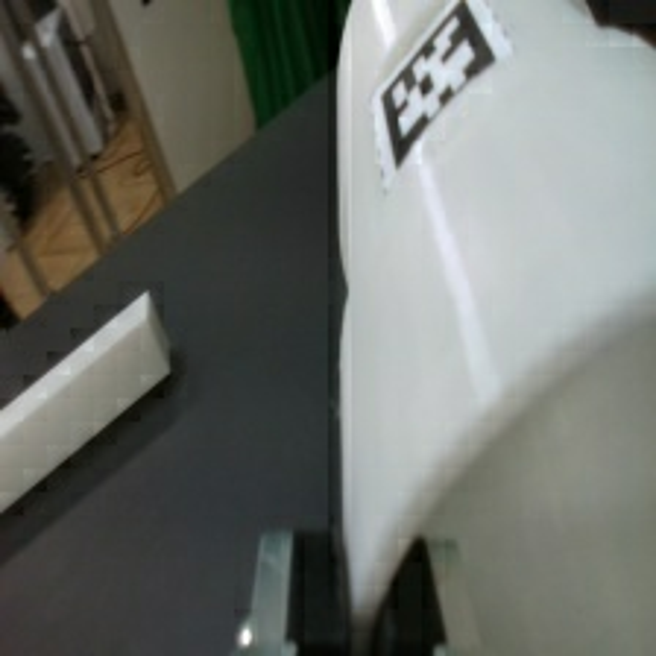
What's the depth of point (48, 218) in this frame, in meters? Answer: Close to 3.041 m.
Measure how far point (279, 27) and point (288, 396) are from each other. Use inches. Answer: Best guess: 34.7 in.
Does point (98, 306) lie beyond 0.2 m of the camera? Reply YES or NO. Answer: YES
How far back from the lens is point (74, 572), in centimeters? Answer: The camera is 27.2 cm from point (74, 572).
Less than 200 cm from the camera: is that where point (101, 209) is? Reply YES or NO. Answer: NO
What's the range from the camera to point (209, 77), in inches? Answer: I'd estimate 75.4 in.
